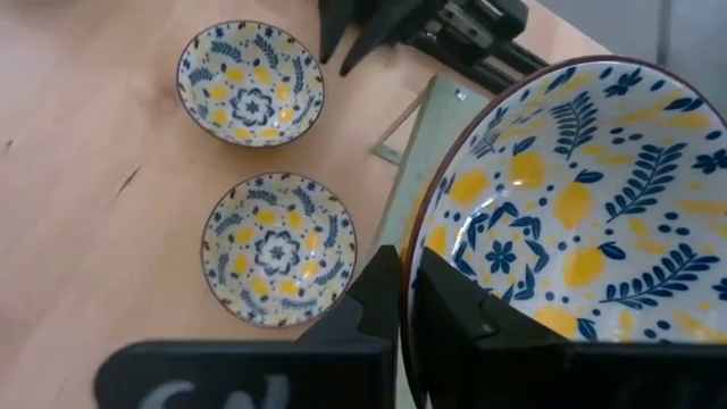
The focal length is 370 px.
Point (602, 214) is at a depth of fifteen centimetres.
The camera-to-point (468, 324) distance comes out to six centimetres.
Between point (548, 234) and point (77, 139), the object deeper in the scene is point (77, 139).
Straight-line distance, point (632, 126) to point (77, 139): thirty-eight centimetres.
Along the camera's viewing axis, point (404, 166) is twenty-five centimetres out.
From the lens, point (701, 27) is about two hundred sixty-three centimetres away.
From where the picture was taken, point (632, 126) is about thirteen centimetres away.
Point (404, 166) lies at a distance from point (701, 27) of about three hundred sixty-two centimetres.
